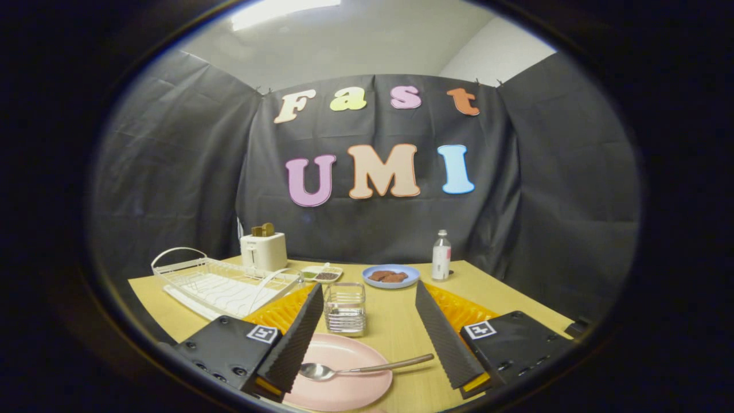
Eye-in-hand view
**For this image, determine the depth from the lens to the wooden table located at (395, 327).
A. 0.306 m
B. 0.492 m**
A.

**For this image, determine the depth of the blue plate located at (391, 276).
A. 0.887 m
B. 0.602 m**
B.

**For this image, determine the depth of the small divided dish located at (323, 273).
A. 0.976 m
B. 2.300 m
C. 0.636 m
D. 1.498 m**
C.

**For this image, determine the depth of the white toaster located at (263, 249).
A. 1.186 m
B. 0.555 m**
B.

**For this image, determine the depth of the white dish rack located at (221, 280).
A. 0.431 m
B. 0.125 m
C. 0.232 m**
A.

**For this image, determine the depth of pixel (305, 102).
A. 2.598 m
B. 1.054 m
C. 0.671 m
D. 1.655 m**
B.

